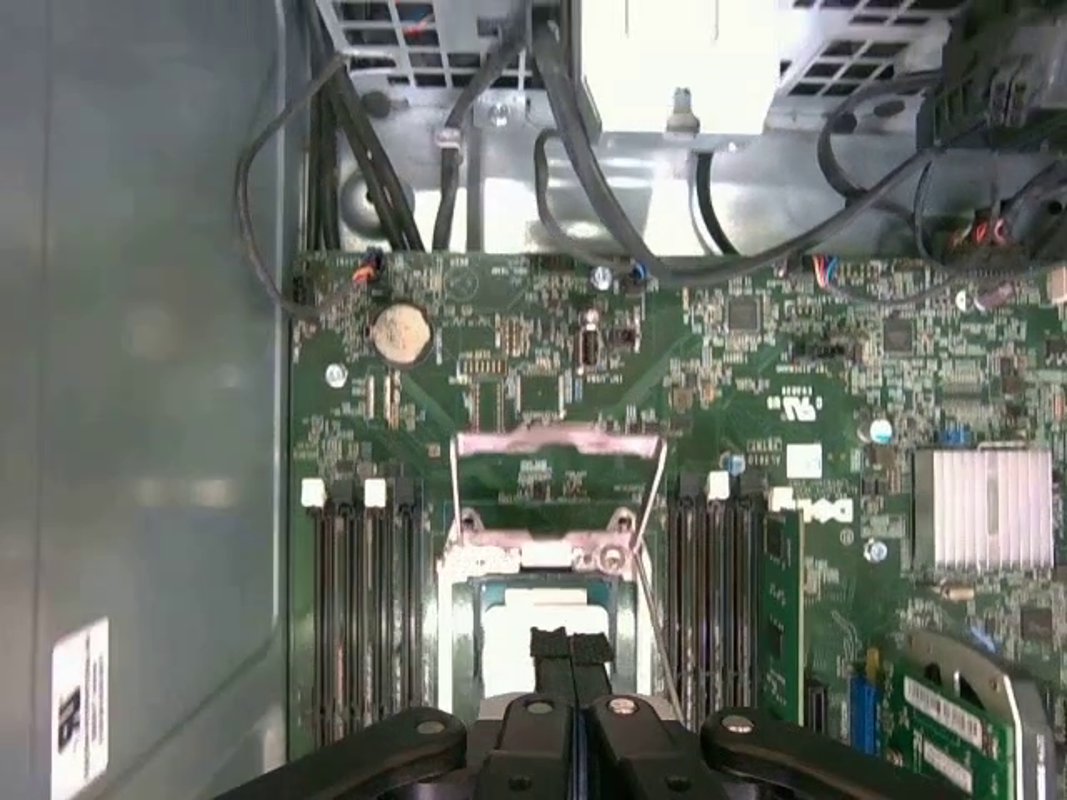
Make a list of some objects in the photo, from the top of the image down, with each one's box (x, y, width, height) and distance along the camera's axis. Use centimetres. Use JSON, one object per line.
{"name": "black cable", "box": [432, 17, 93, 235], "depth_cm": 21.0}
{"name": "black cable", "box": [235, 55, 120, 265], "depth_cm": 22.2}
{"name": "black cable", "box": [817, 70, 125, 150], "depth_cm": 23.2}
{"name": "black cable", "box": [534, 128, 98, 145], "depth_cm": 24.7}
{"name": "black cable", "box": [694, 152, 45, 103], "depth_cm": 24.4}
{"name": "black cable", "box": [910, 160, 35, 110], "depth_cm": 23.5}
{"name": "green motherboard", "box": [288, 255, 779, 545], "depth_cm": 20.9}
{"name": "silver heat sink", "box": [914, 448, 140, 124], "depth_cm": 23.2}
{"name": "black memory slot", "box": [664, 495, 21, 200], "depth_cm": 23.4}
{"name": "black memory slot", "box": [675, 498, 25, 222], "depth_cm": 23.7}
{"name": "black memory slot", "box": [694, 502, 18, 220], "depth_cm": 23.6}
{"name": "black memory slot", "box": [338, 505, 24, 228], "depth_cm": 22.4}
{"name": "black memory slot", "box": [398, 507, 25, 200], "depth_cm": 23.4}
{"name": "black memory slot", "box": [350, 508, 23, 220], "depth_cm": 23.3}
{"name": "black memory slot", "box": [312, 510, 20, 238], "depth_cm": 23.2}
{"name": "black memory slot", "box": [330, 515, 20, 227], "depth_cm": 23.2}
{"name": "blue connector", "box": [849, 675, 31, 80], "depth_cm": 23.1}

